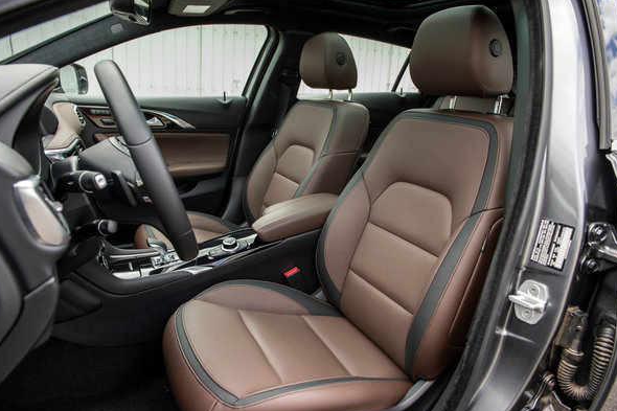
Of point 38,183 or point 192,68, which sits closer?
point 38,183

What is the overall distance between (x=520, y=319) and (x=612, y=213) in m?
0.28

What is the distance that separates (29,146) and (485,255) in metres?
0.99

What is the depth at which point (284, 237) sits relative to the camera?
1720 millimetres

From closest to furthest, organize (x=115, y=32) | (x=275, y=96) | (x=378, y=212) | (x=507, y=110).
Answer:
1. (x=378, y=212)
2. (x=115, y=32)
3. (x=507, y=110)
4. (x=275, y=96)

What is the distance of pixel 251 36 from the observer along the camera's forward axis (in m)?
2.75

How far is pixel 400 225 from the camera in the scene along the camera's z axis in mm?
1426

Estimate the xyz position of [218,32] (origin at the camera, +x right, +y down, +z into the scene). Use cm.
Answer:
(-51, -98, 274)

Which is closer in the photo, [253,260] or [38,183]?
[38,183]

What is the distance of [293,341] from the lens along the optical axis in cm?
134

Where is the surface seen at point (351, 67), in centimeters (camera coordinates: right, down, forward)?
(21, -66, 230)

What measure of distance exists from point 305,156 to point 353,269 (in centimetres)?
90

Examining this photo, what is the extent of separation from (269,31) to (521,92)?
1.91 m

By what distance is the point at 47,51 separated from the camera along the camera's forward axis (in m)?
1.77

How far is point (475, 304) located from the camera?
1.19 m

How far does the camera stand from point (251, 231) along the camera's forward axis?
1.78m

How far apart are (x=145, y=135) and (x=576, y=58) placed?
891mm

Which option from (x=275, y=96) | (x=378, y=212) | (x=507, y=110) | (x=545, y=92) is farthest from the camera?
(x=275, y=96)

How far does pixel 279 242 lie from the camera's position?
1.72m

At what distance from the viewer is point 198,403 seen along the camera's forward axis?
110cm

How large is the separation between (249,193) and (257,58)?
867 millimetres

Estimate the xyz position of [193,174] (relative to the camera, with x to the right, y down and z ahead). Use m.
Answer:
(-0.64, -0.17, 2.68)

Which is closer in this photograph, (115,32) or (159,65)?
(115,32)
